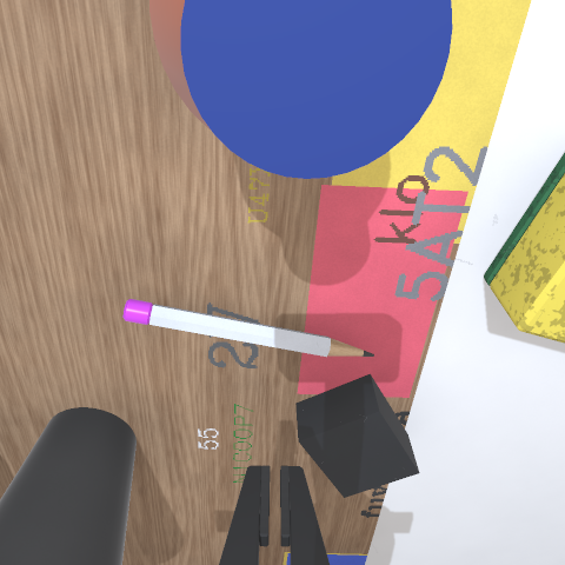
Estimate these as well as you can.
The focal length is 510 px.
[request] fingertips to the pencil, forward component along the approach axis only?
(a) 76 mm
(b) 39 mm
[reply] a
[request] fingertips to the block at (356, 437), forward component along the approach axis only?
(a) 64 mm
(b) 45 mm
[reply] a
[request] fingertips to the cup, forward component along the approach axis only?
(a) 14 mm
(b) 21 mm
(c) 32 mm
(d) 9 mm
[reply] c
